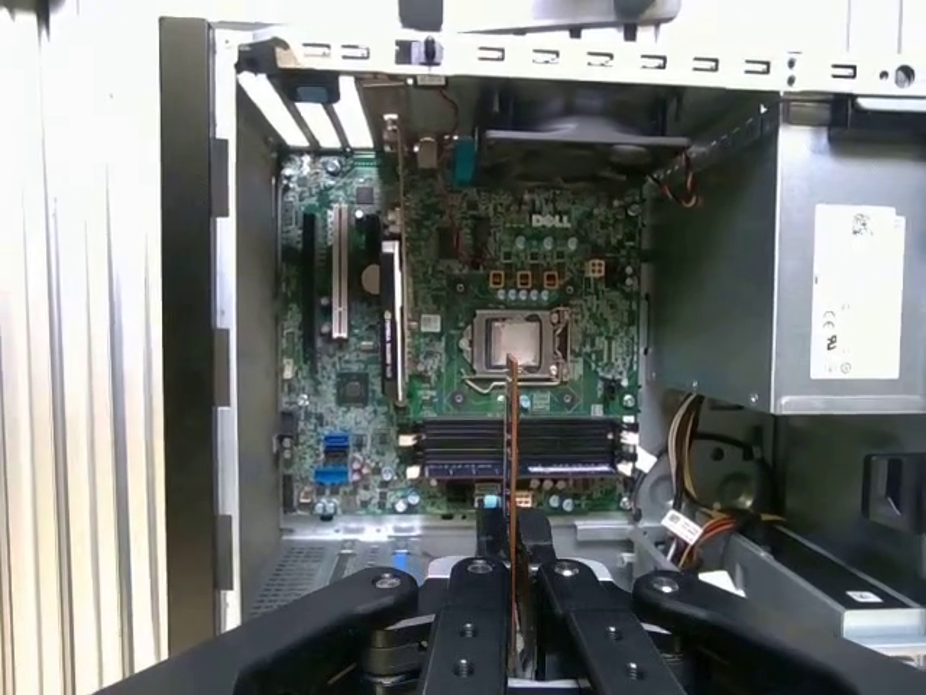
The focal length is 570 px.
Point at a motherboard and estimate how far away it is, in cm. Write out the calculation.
Position in the image: (420, 278)
Opposite edges: (282, 334), (639, 341)
Apparent size = sqrt((639 - 282)^2 + (341 - 334)^2) = 357 px
Physical size ≈ 24.4 cm
Depth = focal length * physical size / apparent size = 570 * 24.4 / 357 = 39.0 cm
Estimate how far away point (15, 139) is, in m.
0.377
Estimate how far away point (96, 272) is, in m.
0.385
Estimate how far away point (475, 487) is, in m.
0.390
